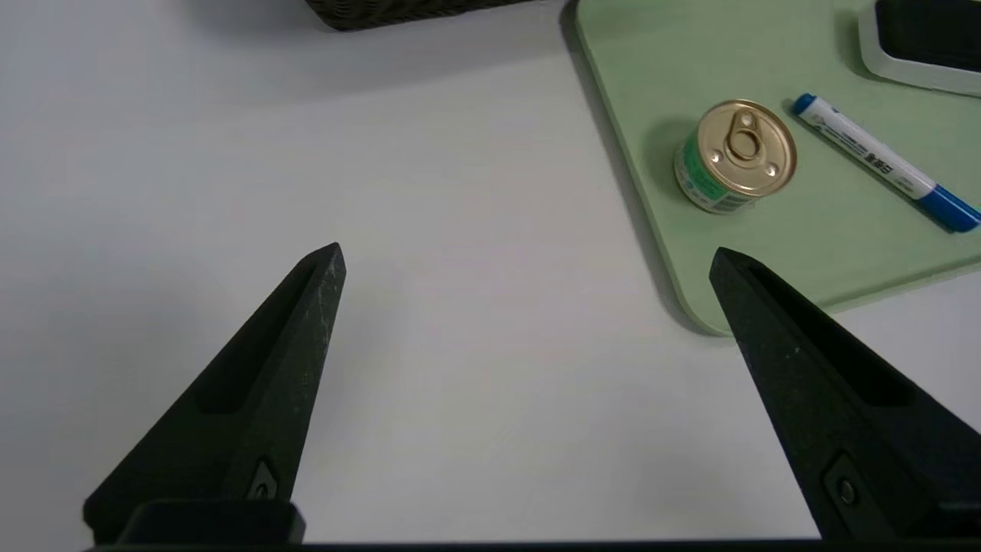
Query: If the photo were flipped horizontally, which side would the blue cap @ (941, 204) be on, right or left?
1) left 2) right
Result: 1)
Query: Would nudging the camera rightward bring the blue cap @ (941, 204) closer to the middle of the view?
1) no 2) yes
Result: 2)
